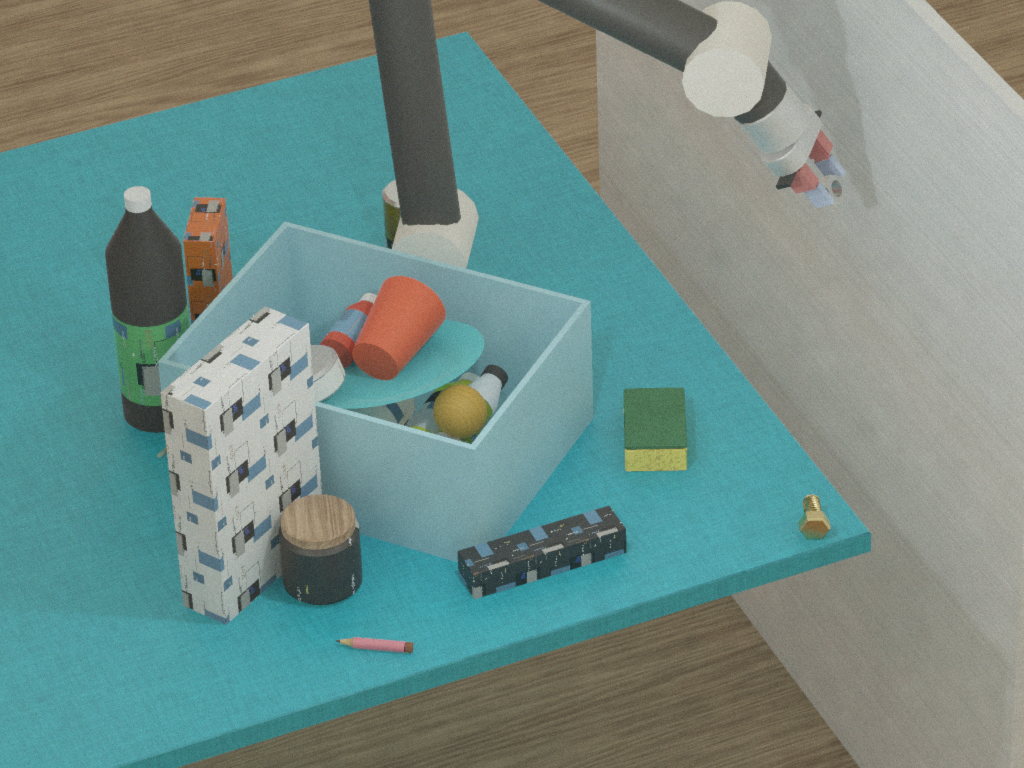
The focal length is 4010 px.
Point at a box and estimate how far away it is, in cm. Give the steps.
Pixel: (541, 552)
Endpoints: (460, 576), (624, 527)
Size in the image = √((624 - 460)² + (576 - 527)²) = 171 px
Actual size ≈ 19.3 cm
Distance from the camera = focal length × actual size / size in the image = 4010 × 19.3 / 171 = 452.6 cm
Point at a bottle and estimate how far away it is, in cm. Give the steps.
Pixel: (144, 305)
Endpoints: (112, 313), (187, 305)
Size in the image = √((187 - 112)² + (313 - 305)²) = 75 px
Actual size ≈ 8.7 cm
Distance from the camera = focal length × actual size / size in the image = 4010 × 8.7 / 75 = 465.2 cm
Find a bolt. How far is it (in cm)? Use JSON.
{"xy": [813, 519], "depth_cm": 449.4}
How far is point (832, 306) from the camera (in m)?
4.961
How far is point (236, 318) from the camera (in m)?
4.674
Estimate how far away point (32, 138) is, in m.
6.558
